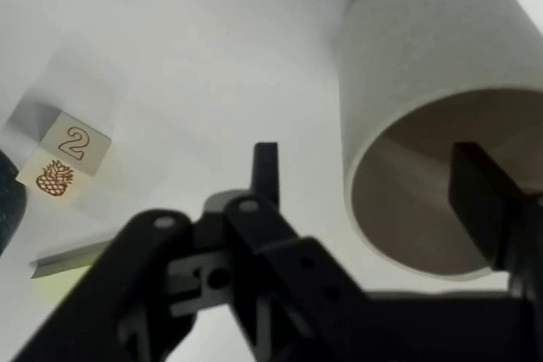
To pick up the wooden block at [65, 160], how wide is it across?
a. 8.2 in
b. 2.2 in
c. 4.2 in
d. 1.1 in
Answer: d
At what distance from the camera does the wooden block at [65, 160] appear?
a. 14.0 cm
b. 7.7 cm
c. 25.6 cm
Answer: c
